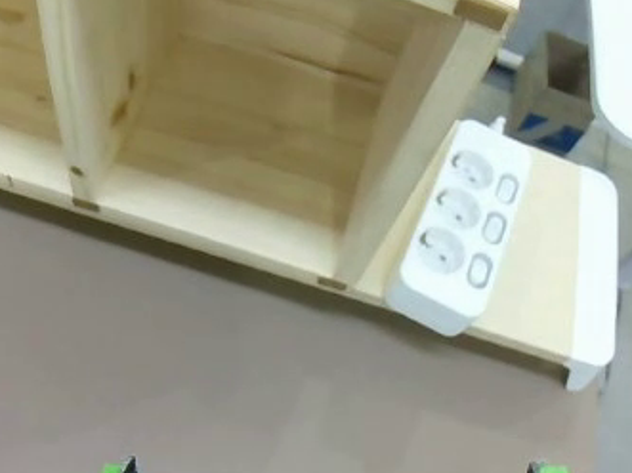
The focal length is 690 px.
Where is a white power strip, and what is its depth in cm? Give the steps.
Location: (442, 287)
Opposite edges: (424, 206), (507, 241)
Span in pixels = √((507 − 424)² + (241 − 206)²) = 90 px
Physical span ≈ 6.9 cm
Distance = focal length × physical span / span in pixels = 690 × 6.9 / 90 = 52.9 cm
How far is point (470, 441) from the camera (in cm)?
53.8
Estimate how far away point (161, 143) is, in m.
0.514
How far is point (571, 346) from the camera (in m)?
0.531
